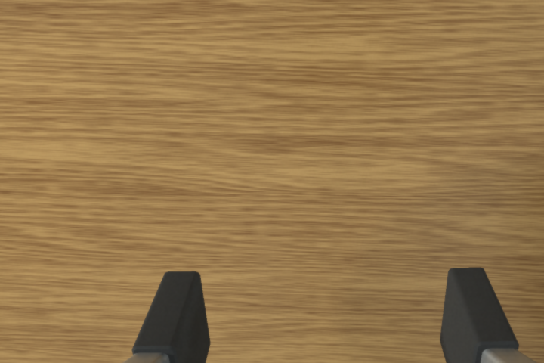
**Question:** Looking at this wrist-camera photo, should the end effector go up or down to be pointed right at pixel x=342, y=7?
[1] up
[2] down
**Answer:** [1]

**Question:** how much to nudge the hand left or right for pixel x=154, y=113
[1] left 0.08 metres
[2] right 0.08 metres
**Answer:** [1]

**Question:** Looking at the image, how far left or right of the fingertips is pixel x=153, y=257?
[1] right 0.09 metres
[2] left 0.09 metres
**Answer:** [2]

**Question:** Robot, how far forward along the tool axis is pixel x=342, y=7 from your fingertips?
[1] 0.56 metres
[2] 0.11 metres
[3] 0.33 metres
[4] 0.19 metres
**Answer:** [2]

